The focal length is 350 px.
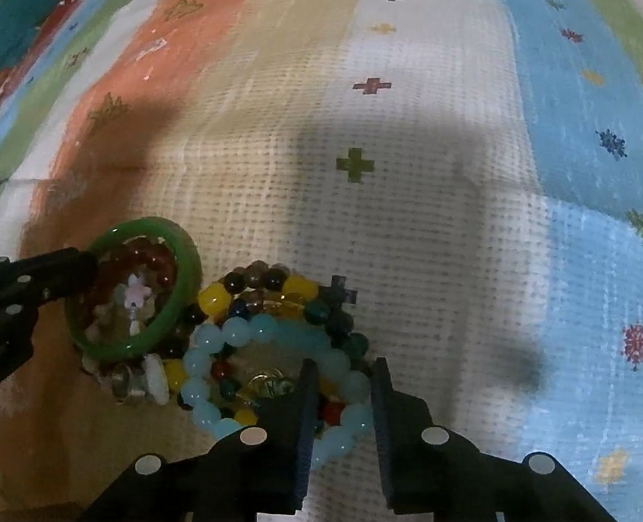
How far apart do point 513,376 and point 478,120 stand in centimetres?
12.2

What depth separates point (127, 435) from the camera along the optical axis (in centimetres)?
13.2

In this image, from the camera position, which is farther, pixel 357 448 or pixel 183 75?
pixel 183 75

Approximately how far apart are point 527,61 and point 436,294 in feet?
0.550

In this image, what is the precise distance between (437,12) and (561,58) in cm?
9.1

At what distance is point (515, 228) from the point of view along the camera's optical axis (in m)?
0.127

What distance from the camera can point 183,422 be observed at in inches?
5.12

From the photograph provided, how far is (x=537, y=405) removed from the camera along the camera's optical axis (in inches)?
4.20

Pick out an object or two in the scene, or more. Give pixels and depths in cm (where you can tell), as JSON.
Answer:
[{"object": "striped cloth", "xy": [548, 157], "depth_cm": 13.9}, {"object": "light blue bead bracelet", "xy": [260, 332]}, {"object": "green bangle", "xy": [184, 280]}]

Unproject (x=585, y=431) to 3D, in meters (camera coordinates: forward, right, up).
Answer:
(0.099, 0.107, -0.068)

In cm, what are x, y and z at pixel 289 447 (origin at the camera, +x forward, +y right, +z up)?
(7.4, -0.8, -4.4)

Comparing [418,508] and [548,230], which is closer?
[418,508]

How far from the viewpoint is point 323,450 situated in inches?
4.34

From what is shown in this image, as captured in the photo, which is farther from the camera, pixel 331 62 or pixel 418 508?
pixel 331 62

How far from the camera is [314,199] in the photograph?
15.0 cm

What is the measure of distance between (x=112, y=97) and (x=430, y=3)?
0.244m

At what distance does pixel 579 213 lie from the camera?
0.123 metres

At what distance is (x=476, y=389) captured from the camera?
114 mm
